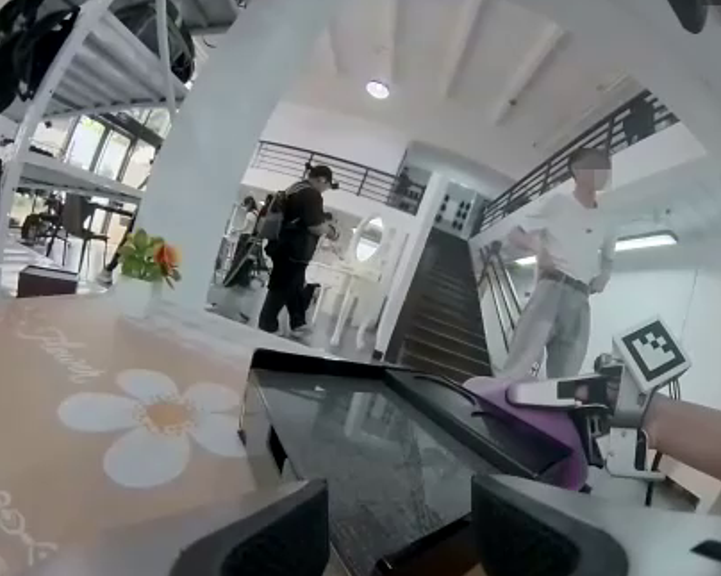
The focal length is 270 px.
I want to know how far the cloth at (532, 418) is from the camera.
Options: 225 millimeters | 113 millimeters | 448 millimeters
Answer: 225 millimeters
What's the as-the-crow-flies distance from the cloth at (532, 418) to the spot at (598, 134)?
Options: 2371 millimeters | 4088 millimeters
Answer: 4088 millimeters
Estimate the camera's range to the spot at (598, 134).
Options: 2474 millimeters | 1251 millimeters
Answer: 2474 millimeters
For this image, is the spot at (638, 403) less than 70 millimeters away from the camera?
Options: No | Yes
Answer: No
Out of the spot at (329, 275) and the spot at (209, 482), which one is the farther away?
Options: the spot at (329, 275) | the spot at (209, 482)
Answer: the spot at (329, 275)
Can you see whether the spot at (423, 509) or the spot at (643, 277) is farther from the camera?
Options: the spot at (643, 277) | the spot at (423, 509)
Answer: the spot at (643, 277)
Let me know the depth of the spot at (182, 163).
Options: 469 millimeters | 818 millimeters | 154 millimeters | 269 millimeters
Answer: 818 millimeters
